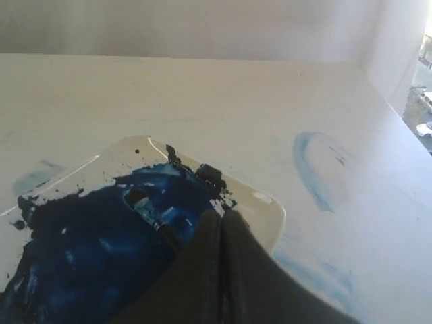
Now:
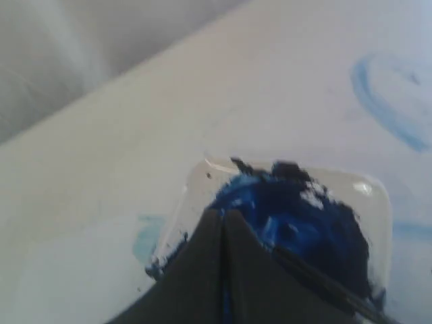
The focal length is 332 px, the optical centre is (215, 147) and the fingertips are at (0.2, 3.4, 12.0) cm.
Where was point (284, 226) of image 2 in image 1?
[181, 218]
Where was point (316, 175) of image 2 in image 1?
[232, 189]
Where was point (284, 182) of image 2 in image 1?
[201, 185]
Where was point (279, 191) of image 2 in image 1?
[192, 190]
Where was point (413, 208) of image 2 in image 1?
[300, 246]
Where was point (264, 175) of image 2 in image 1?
[187, 173]
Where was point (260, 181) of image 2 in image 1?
[181, 175]
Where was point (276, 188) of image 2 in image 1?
[191, 187]
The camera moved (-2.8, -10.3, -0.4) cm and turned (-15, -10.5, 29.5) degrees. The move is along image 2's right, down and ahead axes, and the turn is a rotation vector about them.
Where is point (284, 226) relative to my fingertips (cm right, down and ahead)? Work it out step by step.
Same point in image 1: (181, 218)
Lens distortion: small
With the camera's turn undone = (181, 218) rotated by (15, 10.5, -29.5) degrees = (257, 126)
Shift in y = 126 − 226 = -100 px
Pixels from centre = 126 − 147 = -21 px
Depth = (focal length × move down − pixels from centre × move ahead) ÷ shift = (332 × (-10.3) − (-21) × (-0.4)) ÷ (-100) = (-3419.6 − 8.4) ÷ (-100) = -3428 ÷ (-100) = 34.3 cm
Right of the camera = (x − centre x) × depth ÷ focal length = (284 − 215) × 34.3 ÷ 332 = 7.1 cm
Down from the camera = (y − centre y) × depth ÷ focal length = (226 − 147) × 34.3 ÷ 332 = 8.2 cm
Offset = (right, down, depth) − fingertips = (7.1, 8.2, 34.3) − (0.2, 3.4, 12.0) = (6.9, 4.8, 22.3) cm
Is that point where the fingertips would close? no
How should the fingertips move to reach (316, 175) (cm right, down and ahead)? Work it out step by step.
Same point in image 1: (232, 189)
Lens distortion: small
With the camera's turn undone = (232, 189) rotated by (15, 10.5, -29.5) degrees = (289, 75)
Shift in y = 75 − 175 = -100 px
Pixels from centre = 75 − 147 = -72 px
Depth = (focal length × move down − pixels from centre × move ahead) ÷ shift = (332 × (-10.3) − (-72) × (-0.4)) ÷ (-100) = (-3419.6 − 28.8) ÷ (-100) = -3448.4 ÷ (-100) = 34.5 cm
Right of the camera = (x − centre x) × depth ÷ focal length = (316 − 215) × 34.5 ÷ 332 = 10.5 cm
Down from the camera = (y − centre y) × depth ÷ focal length = (175 − 147) × 34.5 ÷ 332 = 2.9 cm
Offset = (right, down, depth) − fingertips = (10.5, 2.9, 34.5) − (0.2, 3.4, 12.0) = (10.3, -0.5, 22.5) cm
Is that point where the fingertips would close? no
